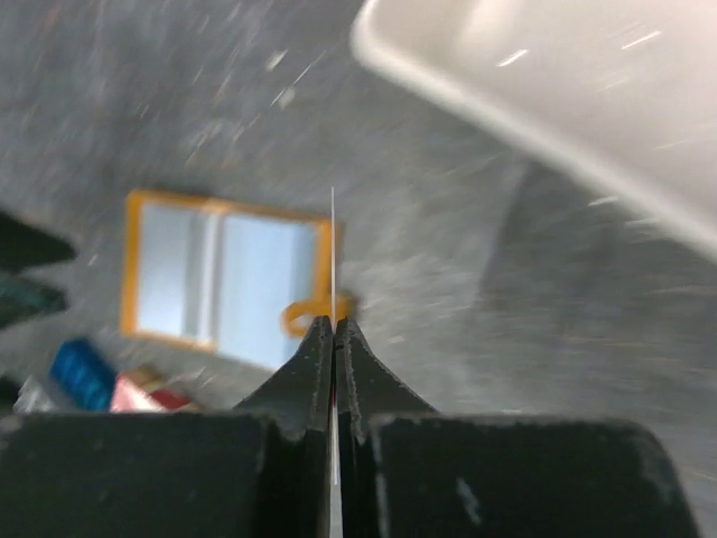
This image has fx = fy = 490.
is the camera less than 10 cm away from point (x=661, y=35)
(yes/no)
No.
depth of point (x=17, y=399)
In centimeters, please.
45.5 cm.
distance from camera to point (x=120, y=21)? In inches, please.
13.8 in.
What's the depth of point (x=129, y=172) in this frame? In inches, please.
14.2 in.
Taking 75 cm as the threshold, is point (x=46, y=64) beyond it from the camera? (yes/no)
No.
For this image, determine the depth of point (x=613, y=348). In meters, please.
0.232 m.
